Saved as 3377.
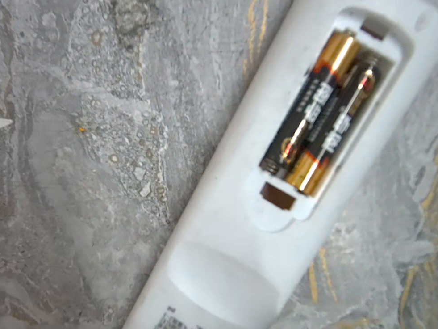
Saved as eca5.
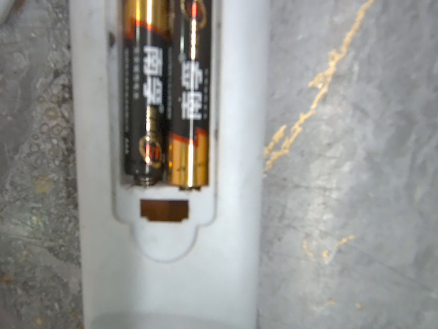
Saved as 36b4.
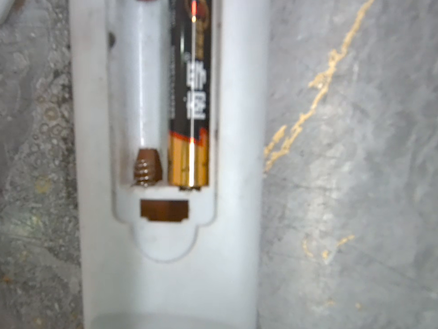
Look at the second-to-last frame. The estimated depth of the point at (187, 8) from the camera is 6.8 centimeters.
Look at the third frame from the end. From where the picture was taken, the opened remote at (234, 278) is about 11.1 centimeters away.
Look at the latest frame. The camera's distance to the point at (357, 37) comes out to 9.1 centimeters.
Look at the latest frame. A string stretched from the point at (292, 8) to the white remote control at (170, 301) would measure 7.9 centimeters.
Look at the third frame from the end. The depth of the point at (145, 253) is 12.5 centimeters.
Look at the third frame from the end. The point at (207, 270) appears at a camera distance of 11.0 centimeters.
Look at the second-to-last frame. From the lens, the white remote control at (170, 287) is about 7.2 centimeters away.
